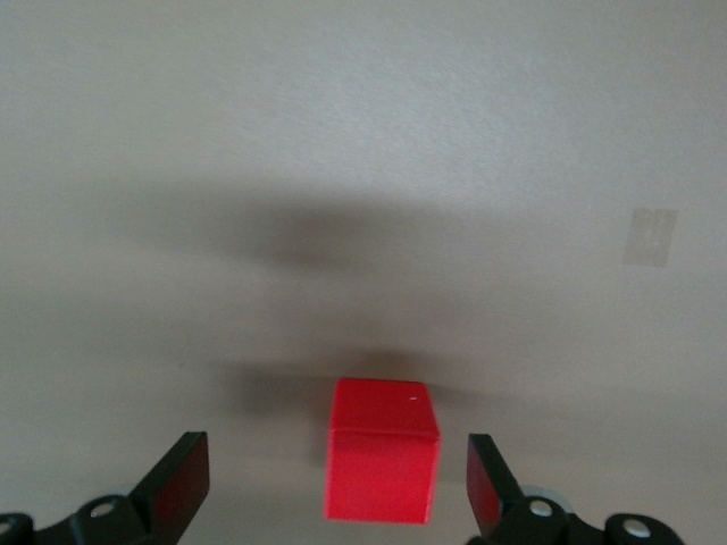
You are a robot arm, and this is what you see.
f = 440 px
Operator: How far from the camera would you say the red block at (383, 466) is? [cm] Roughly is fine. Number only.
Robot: 20
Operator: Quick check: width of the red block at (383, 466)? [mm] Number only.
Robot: 49
